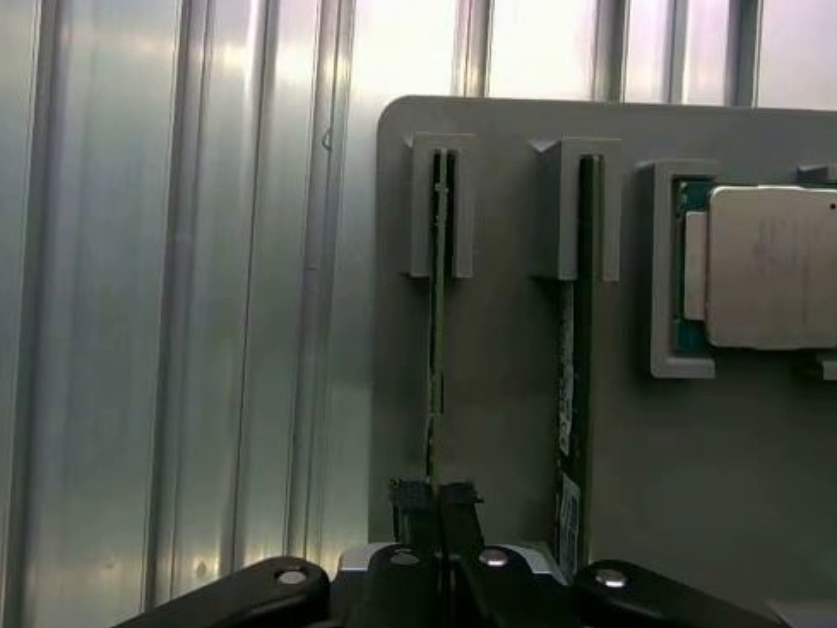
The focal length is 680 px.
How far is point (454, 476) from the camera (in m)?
0.185
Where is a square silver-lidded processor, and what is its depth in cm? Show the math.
Location: (776, 238)
Endpoints: (777, 187), (777, 349)
Apparent size = 349 − 187 = 162 px
Actual size ≈ 4.3 cm
Distance = focal length × actual size / apparent size = 680 × 4.3 / 162 = 18.0 cm
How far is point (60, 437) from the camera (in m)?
0.190
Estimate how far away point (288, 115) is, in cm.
19.3
